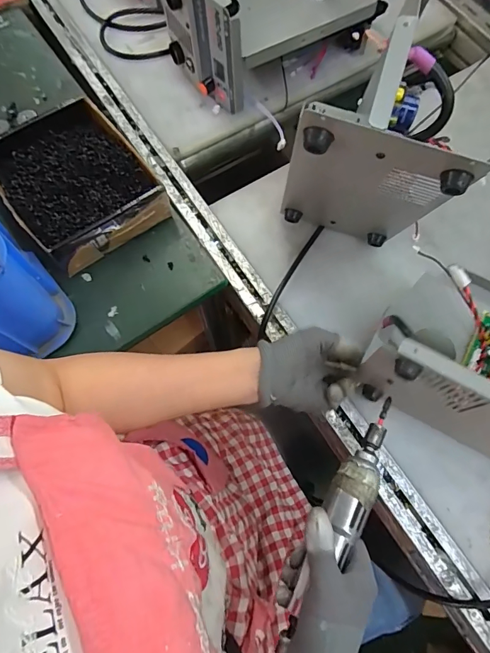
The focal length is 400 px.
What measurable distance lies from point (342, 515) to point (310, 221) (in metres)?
0.39

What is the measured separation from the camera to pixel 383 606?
53.6 centimetres

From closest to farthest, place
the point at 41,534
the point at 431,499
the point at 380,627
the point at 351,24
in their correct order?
the point at 41,534, the point at 431,499, the point at 380,627, the point at 351,24

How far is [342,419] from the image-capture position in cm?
48.9

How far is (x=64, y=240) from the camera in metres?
0.50

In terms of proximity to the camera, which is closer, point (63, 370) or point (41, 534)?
point (41, 534)

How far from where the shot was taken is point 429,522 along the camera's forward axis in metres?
0.45

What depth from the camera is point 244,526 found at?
0.50 metres

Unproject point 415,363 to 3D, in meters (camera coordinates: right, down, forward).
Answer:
(0.155, 0.034, 0.356)

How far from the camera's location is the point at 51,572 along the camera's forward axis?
0.679ft

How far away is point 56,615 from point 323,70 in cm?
78.9

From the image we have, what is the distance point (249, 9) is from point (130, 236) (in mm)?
374

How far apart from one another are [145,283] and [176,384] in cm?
19.4

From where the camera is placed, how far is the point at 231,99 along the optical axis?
62.6 centimetres

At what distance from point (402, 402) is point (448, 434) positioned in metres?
0.07

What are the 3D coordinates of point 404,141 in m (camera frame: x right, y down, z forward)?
(0.124, -0.141, 0.308)

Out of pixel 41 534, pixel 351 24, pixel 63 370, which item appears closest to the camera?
pixel 41 534

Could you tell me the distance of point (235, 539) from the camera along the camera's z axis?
1.430ft

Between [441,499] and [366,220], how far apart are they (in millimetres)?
355

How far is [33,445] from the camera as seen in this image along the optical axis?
22.9 cm

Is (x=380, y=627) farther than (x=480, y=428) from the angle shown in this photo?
Yes

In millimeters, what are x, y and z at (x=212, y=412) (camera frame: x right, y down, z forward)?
(-51, 145, 674)

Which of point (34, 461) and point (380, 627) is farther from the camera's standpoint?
point (380, 627)
